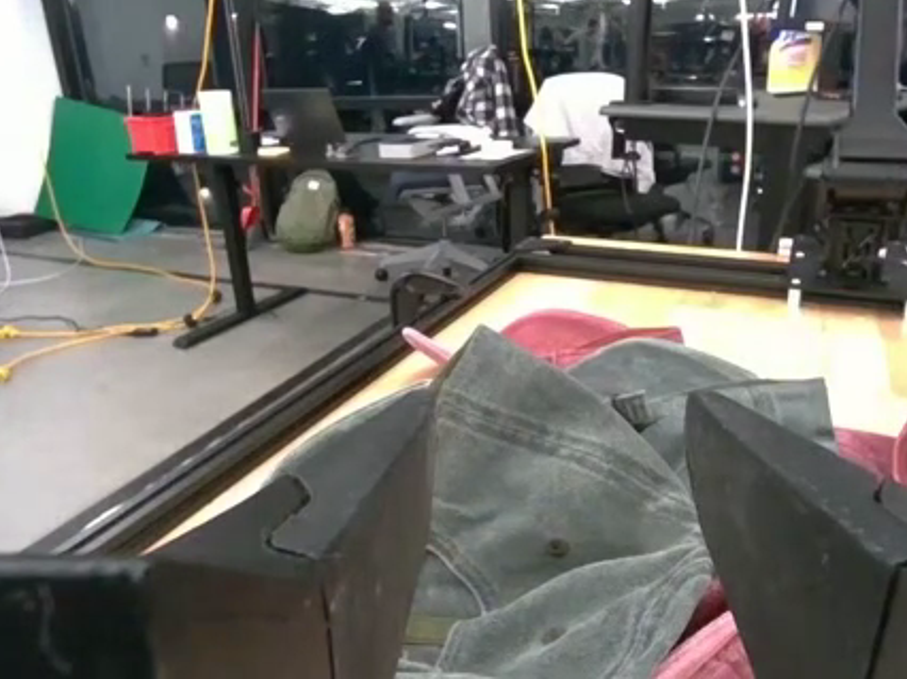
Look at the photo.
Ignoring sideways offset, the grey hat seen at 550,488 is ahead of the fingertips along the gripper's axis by 16.1 cm.
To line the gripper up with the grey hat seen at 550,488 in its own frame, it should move 1.0 cm right and 12.5 cm down.
